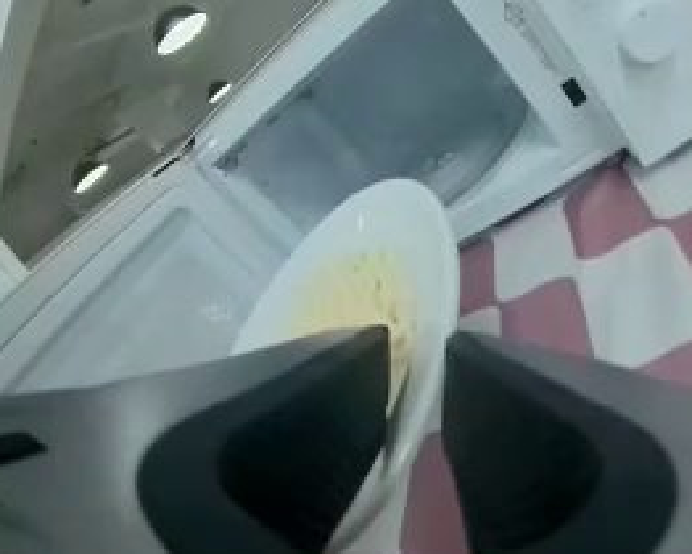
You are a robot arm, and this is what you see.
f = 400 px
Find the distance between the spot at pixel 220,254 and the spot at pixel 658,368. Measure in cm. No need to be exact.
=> 34 centimetres
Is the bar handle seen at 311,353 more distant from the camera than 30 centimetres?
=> Not visible
